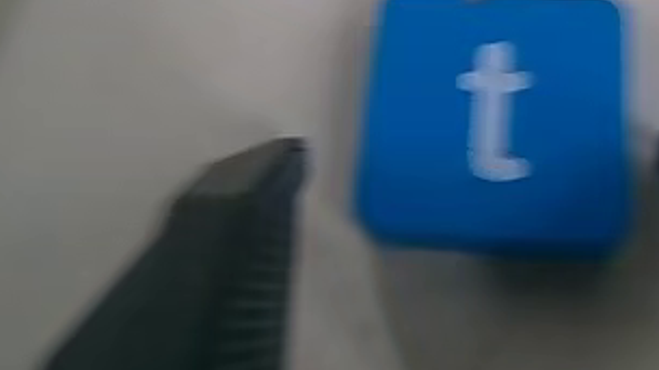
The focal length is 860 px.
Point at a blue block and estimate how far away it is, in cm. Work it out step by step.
Position in the image: (495, 122)
Opposite edges: (363, 120), (627, 128)
Apparent size = √((627 - 363)² + (128 - 120)²) = 264 px
Real size ≈ 3.6 cm
Distance = focal length · real size / apparent size = 860 · 3.6 / 264 = 11.7 cm
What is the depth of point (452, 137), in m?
0.117
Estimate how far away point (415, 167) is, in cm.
11.6
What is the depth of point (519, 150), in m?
0.115
